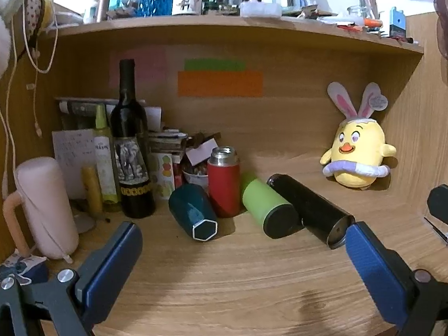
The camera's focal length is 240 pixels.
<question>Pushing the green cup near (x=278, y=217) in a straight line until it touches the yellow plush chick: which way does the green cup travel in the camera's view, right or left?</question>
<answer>Right.</answer>
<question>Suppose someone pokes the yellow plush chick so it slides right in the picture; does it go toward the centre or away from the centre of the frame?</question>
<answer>Away from the centre.</answer>
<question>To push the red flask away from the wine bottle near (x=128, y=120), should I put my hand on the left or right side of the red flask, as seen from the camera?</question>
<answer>Left.</answer>
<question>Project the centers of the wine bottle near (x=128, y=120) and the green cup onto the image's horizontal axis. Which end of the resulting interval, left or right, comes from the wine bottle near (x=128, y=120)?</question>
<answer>Left.</answer>
